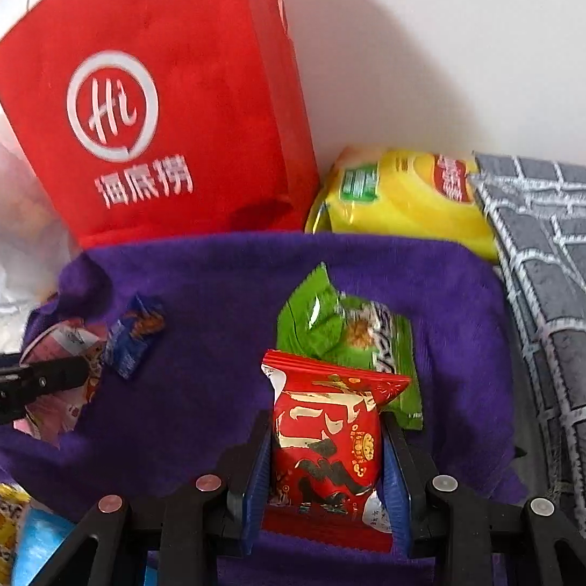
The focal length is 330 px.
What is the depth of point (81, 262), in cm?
23.8
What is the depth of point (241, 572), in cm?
11.3
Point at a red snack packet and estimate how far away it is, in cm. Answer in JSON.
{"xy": [327, 442], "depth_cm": 9.7}
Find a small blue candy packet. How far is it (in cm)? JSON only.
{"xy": [138, 326], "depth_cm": 20.9}
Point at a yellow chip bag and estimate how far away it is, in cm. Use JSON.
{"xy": [378, 190], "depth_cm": 22.0}
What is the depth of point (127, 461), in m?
0.163
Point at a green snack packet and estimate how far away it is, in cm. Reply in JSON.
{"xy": [324, 323], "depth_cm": 14.8}
